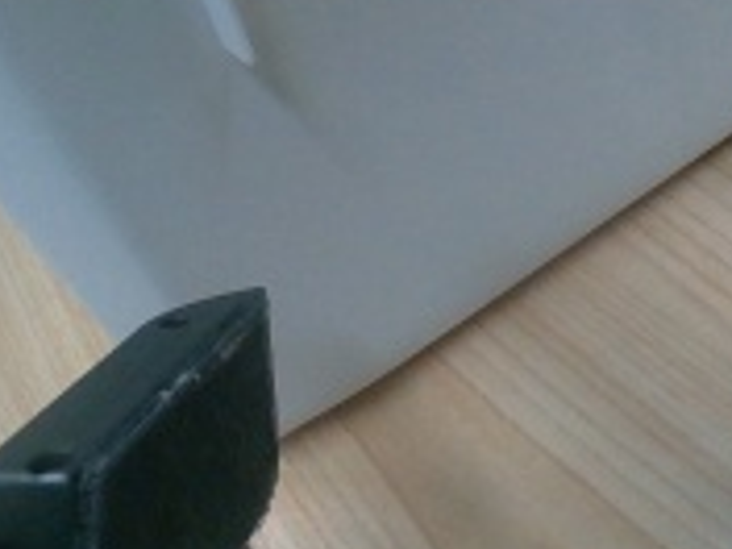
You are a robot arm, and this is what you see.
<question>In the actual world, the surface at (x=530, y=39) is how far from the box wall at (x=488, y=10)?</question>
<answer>1 centimeter</answer>
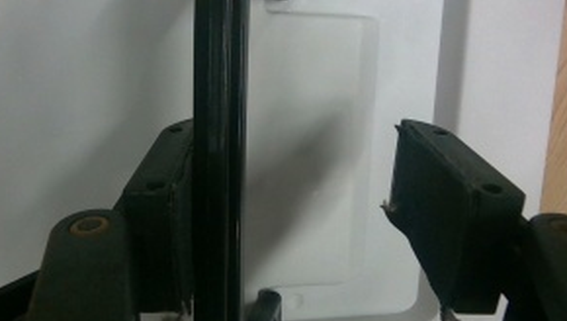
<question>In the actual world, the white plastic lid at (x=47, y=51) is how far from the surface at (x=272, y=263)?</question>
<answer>9 centimeters</answer>
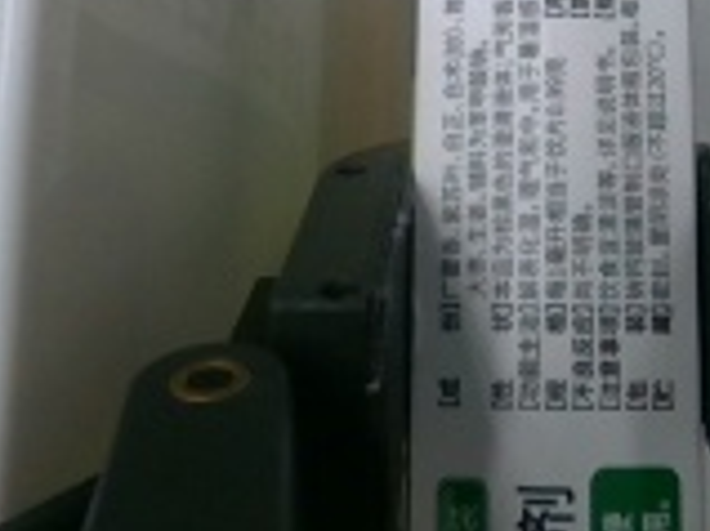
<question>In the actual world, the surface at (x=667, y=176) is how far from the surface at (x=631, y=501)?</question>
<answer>3 centimeters</answer>
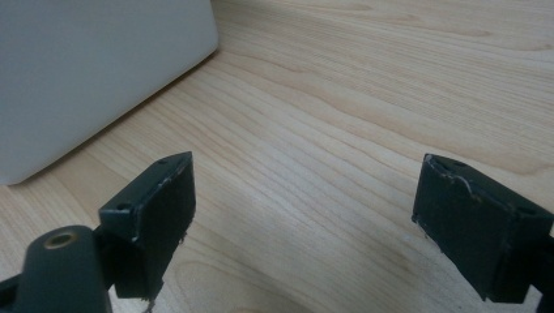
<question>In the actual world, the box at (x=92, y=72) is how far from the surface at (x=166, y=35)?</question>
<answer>5 centimeters</answer>
